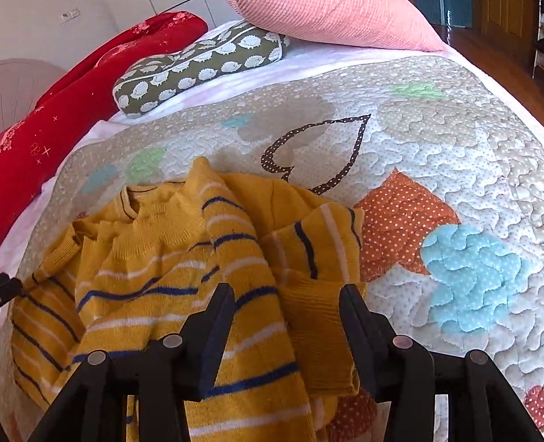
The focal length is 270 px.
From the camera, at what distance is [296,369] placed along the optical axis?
0.362 feet

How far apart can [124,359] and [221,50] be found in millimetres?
569

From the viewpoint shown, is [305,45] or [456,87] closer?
[456,87]

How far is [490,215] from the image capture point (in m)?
0.168

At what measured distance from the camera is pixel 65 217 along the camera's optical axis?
38.4 cm

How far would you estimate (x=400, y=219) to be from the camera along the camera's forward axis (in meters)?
0.199

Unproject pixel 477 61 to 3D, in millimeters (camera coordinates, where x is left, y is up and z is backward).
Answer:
(-1502, 1190, -1274)

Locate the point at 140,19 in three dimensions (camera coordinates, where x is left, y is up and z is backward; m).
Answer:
(1.106, 1.638, -1.535)

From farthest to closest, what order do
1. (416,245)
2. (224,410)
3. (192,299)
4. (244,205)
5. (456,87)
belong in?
(456,87) → (244,205) → (416,245) → (192,299) → (224,410)

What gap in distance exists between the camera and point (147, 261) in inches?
7.96

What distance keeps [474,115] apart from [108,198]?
521 mm

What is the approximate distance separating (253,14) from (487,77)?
38.9 cm

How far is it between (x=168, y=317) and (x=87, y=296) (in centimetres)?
8.7

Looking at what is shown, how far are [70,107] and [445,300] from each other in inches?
33.56

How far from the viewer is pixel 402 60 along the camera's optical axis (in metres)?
0.355

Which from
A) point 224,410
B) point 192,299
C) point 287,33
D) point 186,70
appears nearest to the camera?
point 224,410

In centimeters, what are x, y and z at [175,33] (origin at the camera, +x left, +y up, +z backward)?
(41.1, 76.6, -85.5)

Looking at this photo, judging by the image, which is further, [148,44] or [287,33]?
[148,44]

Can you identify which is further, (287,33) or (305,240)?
(287,33)

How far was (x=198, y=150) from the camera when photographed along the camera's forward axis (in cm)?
34.9

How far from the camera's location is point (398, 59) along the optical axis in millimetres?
360

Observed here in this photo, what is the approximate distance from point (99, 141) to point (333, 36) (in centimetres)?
52.9

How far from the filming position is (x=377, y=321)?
0.085m
